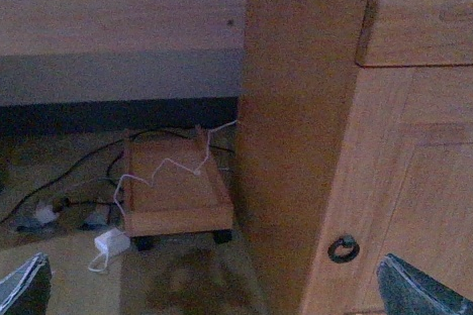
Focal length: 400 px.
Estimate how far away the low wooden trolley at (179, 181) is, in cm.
100.0
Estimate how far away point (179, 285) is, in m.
0.833
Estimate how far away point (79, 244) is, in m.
0.945
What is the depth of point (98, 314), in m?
0.769
